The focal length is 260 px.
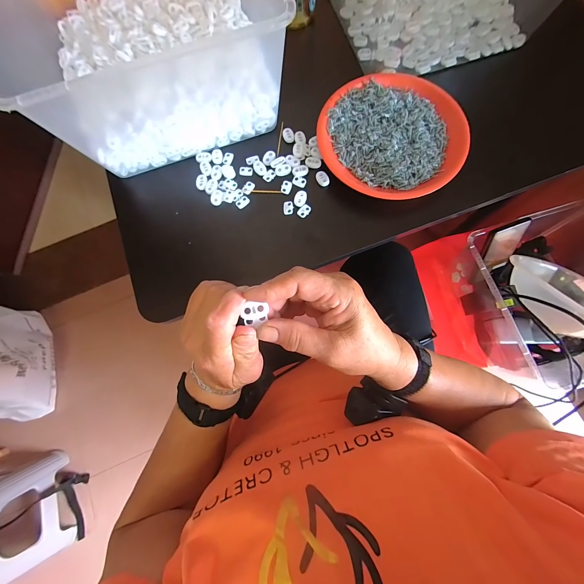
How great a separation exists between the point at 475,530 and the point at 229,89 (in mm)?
463

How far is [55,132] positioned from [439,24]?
56.4 cm

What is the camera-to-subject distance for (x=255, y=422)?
336 millimetres

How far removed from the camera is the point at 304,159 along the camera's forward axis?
0.372 meters

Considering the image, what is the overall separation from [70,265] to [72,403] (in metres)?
0.595

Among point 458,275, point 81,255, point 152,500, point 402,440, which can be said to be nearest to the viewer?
point 402,440

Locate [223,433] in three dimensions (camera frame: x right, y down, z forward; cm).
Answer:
(-7.7, 16.0, 29.7)

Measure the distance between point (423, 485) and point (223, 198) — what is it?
369 mm

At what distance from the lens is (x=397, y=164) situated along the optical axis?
0.347 m

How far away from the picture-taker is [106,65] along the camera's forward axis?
1.045 feet

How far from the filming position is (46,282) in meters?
1.164

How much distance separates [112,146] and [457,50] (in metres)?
0.513

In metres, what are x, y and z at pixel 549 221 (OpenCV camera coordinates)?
(0.558, -0.154, 0.570)

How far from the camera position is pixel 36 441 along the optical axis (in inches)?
40.20

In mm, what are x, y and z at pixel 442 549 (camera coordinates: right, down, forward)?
(87, 149, 152)

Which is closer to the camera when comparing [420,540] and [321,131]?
[420,540]

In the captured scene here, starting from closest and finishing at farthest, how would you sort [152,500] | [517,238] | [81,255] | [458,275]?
[152,500] < [517,238] < [458,275] < [81,255]

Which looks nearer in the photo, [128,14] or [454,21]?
[128,14]

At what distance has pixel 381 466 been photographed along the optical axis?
7.76 inches

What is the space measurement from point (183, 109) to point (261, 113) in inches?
3.90

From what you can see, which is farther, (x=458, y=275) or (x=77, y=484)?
(x=77, y=484)

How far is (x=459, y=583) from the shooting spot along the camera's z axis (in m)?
0.139

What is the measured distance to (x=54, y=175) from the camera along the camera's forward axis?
128.6 centimetres
